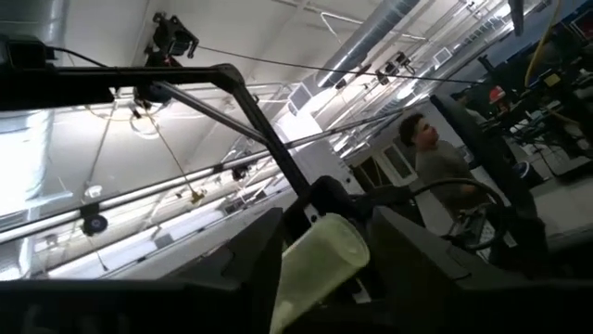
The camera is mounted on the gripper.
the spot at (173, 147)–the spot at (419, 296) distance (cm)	346
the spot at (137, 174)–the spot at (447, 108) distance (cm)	332
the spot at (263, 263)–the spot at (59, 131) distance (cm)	291
